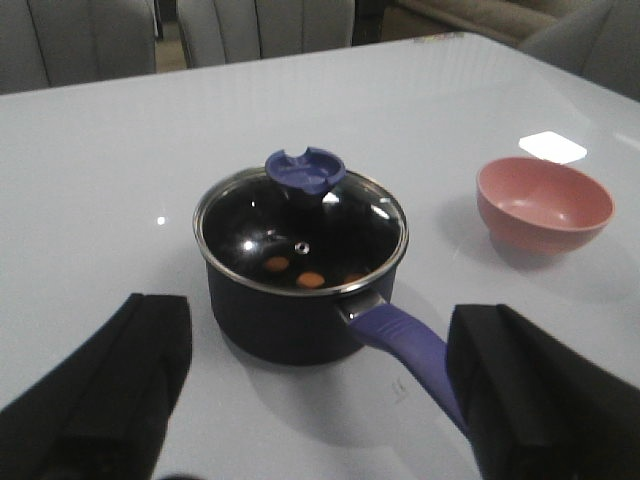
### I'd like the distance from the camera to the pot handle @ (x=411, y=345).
~29.3 centimetres.

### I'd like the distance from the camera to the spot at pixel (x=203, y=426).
~34.8 centimetres.

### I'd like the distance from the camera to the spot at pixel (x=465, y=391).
~9.8 centimetres.

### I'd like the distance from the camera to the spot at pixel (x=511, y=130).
~74.8 centimetres.

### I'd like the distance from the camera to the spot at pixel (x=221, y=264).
~34.7 centimetres.

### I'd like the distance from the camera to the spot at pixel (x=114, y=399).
~7.7 centimetres.

